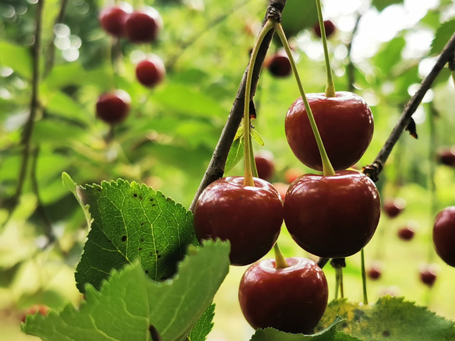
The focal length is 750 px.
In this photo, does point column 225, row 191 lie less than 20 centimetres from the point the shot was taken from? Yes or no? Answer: yes
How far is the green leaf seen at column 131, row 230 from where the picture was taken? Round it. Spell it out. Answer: sixteen centimetres
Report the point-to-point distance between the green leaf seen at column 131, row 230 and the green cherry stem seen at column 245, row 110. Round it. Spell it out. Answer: four centimetres
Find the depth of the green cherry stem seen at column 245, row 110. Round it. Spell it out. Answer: seventeen centimetres
